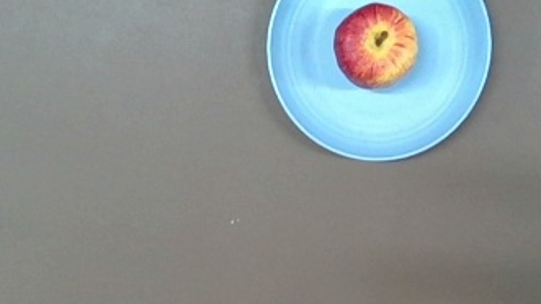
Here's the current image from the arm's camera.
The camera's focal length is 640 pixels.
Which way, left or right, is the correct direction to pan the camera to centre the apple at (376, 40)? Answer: Right.
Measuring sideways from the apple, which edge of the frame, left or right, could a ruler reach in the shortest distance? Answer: Right.
